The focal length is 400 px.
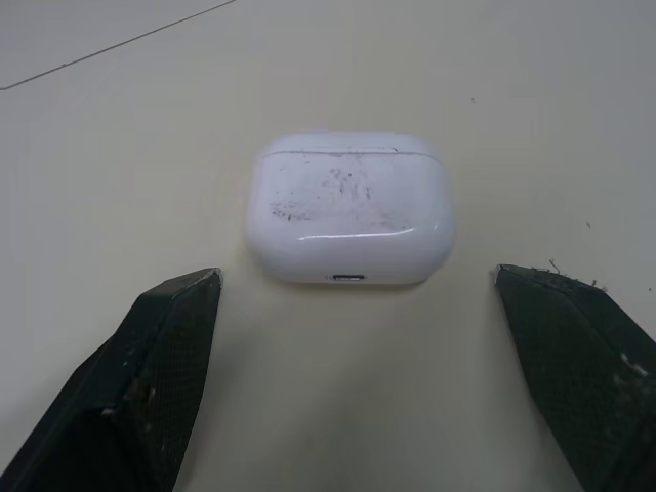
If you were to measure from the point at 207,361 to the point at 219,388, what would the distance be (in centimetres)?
1.0

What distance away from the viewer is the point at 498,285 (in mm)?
100

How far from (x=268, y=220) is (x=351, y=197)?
0.02m

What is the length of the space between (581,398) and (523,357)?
0.061 feet

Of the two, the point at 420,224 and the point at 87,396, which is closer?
the point at 87,396

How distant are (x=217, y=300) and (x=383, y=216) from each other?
4.4cm

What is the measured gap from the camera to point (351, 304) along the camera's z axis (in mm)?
101

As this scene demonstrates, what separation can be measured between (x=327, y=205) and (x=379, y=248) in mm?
15

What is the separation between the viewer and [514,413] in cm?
8.7

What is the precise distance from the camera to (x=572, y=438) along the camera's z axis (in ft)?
0.23

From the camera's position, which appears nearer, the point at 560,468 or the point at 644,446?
the point at 644,446

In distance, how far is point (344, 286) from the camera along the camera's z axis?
0.341ft

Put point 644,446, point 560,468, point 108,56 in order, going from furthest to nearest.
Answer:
point 108,56 → point 560,468 → point 644,446

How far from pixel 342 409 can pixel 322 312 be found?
2.4 centimetres

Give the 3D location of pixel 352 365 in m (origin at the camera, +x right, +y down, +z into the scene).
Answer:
(0.006, 0.028, 0.093)

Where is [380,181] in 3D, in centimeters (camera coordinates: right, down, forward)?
(1.2, -1.5, 9.4)

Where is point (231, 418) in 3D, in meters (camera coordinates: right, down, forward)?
(-0.021, 0.037, 0.085)

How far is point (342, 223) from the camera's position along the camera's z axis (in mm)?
88

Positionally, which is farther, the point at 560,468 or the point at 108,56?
the point at 108,56

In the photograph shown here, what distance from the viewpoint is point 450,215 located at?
93mm

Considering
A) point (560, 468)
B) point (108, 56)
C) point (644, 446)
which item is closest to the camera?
point (644, 446)

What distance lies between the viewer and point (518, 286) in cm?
8.6

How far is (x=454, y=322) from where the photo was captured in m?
0.10
